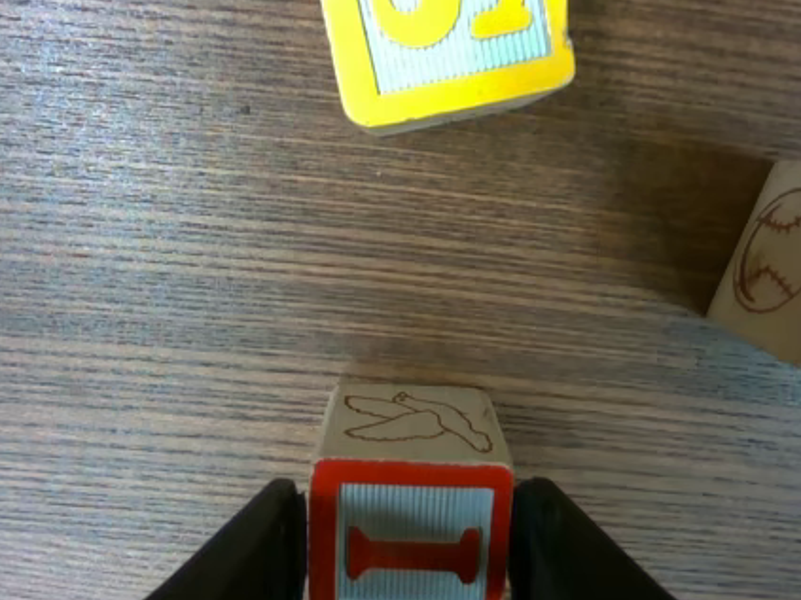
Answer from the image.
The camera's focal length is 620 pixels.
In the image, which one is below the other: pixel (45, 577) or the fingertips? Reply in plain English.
In the image, pixel (45, 577) is below the fingertips.
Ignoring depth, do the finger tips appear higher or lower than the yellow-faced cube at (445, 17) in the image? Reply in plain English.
The finger tips are lower in the image.
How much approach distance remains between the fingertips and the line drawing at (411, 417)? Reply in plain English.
Along the tool axis, the line drawing at (411, 417) sits beyond the tool tip by 1.3cm.
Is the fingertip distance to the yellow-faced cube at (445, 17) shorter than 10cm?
Yes.
